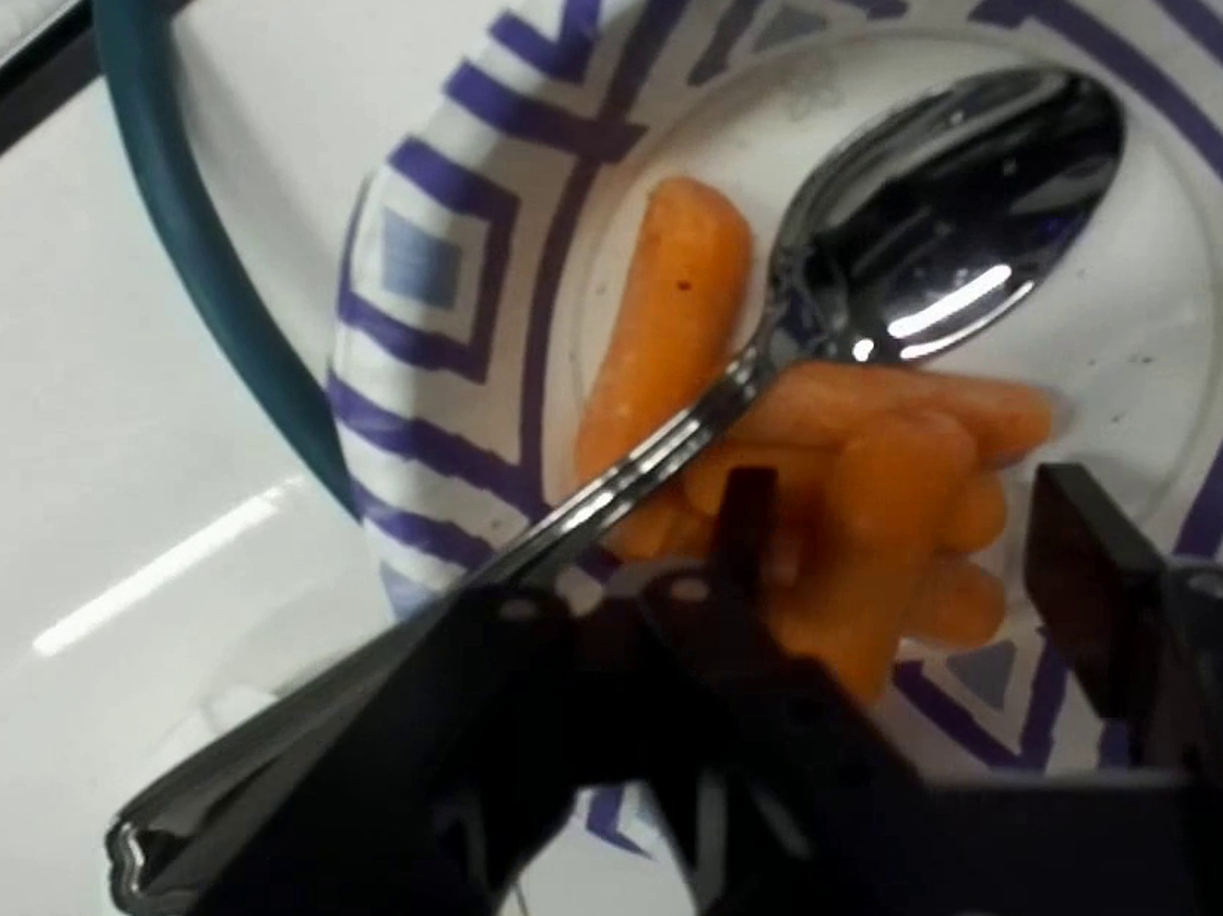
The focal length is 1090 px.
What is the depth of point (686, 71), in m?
0.14
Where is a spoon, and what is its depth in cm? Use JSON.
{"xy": [942, 209], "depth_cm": 15.4}
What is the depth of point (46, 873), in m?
0.21
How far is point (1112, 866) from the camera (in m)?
0.09
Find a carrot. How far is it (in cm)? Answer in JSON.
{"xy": [909, 456], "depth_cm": 15.3}
